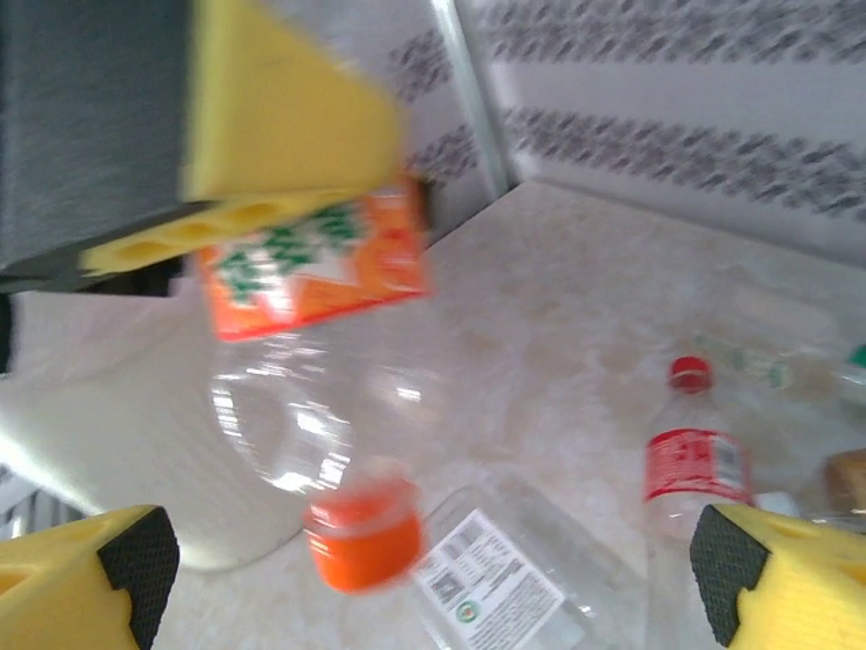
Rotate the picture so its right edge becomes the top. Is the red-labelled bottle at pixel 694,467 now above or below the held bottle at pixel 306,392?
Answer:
Above
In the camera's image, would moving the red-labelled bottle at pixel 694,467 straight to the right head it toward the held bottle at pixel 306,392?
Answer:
No
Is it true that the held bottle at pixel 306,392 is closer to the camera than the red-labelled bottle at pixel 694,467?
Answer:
Yes
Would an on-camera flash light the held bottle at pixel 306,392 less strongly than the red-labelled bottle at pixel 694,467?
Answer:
No
